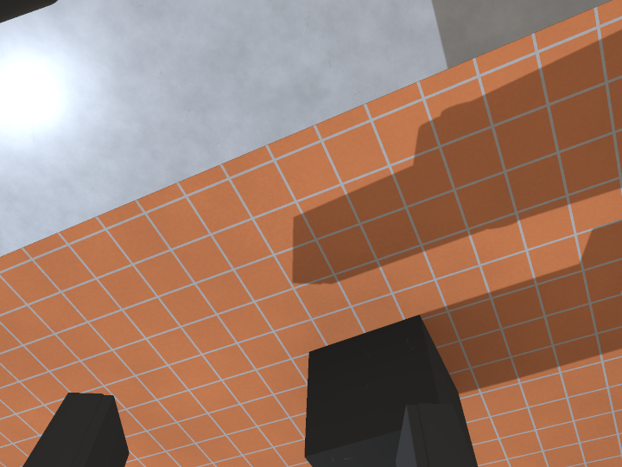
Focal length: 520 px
how far away is the spot at (53,294) from the camera in this shot
Use centimetres. Tell me briefly. Approximately 14.4 centimeters.
What forward distance along the gripper's pointing direction separates the fingertips from the cube, in centimetres? Tell me briefly. Roughly 1.3 centimeters ahead of the tips.
Estimate the distance between the fingertips and the spot at (93,391). Use centimetres. Tell me briefly. About 7.6 centimeters from the spot at (93,391).
Check whether the end effector's approach axis comes within 1.5 centimeters of the cube. No.
Do you need to move left to be aligned with the spot at (53,294)? Yes.
